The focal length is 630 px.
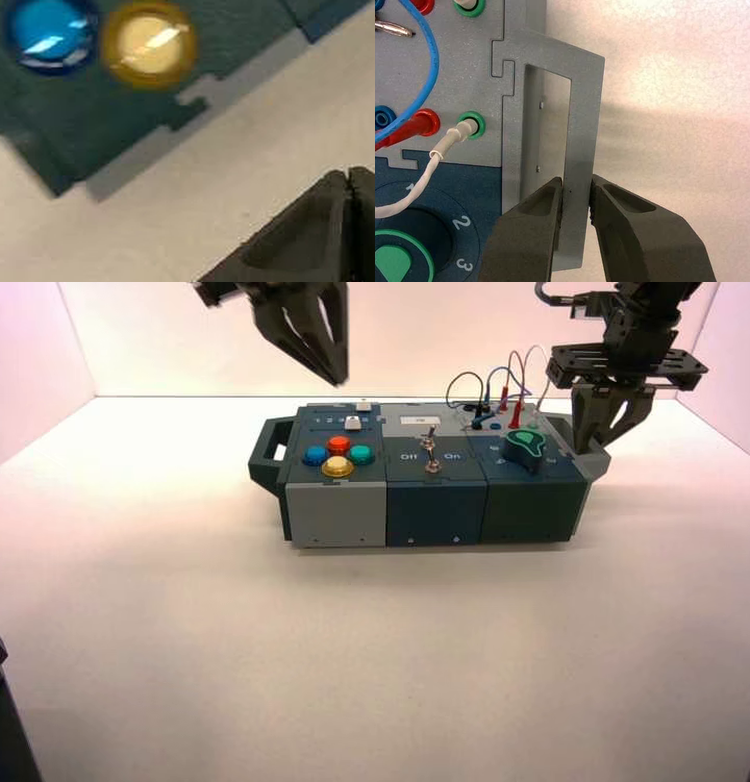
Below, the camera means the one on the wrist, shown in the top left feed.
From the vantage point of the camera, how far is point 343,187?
122mm

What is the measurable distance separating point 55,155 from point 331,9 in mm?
115

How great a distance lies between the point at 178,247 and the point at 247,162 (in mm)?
56

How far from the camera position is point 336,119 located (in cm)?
33.7

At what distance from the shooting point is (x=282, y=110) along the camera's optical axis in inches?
13.09

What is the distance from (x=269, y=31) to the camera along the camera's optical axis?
0.24m

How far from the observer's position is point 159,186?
0.33 m

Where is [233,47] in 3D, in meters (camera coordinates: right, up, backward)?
(0.018, 0.035, -0.236)

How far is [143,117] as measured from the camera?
0.24m

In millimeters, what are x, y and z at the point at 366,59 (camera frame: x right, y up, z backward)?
(98, 44, -332)

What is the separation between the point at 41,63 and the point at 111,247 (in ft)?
0.45

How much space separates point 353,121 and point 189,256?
4.46 inches

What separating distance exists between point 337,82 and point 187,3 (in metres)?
0.13

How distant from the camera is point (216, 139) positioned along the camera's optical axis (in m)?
0.33

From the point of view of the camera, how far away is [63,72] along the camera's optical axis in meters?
0.23

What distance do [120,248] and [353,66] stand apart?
0.506 ft

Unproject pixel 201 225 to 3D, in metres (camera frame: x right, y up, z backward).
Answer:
(0.009, -0.044, -0.340)

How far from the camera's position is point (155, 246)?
13.37 inches
